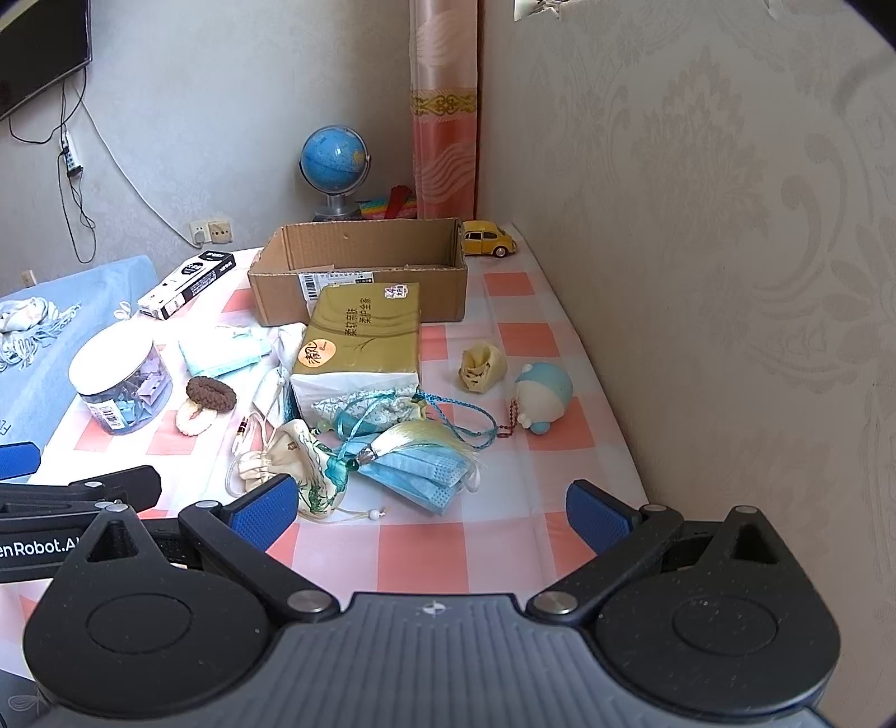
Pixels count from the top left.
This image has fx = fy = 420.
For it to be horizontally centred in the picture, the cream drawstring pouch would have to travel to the right.
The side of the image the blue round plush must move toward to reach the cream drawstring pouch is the left.
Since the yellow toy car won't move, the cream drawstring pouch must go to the right in the image to meet it.
